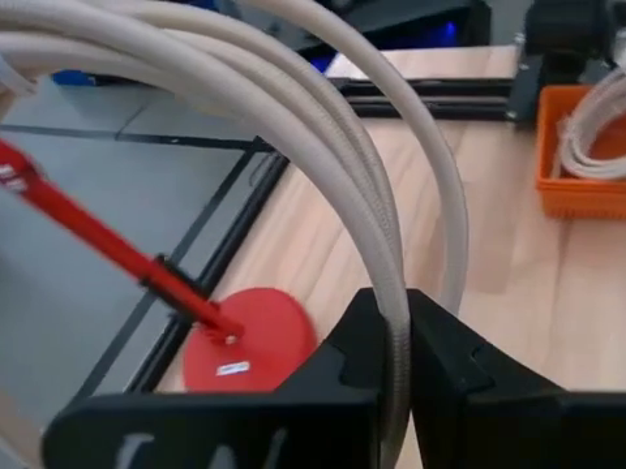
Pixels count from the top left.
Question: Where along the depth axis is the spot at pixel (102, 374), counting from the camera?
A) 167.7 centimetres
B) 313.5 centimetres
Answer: A

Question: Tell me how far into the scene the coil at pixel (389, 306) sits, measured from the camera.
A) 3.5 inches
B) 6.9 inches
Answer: A

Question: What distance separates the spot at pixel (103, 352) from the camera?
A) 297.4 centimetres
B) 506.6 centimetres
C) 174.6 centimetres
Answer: C

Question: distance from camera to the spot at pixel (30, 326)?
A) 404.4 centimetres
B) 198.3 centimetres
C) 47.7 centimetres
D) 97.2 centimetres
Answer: B

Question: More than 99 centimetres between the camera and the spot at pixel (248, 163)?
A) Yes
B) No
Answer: A

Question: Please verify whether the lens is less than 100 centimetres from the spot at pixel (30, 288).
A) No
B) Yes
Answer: A

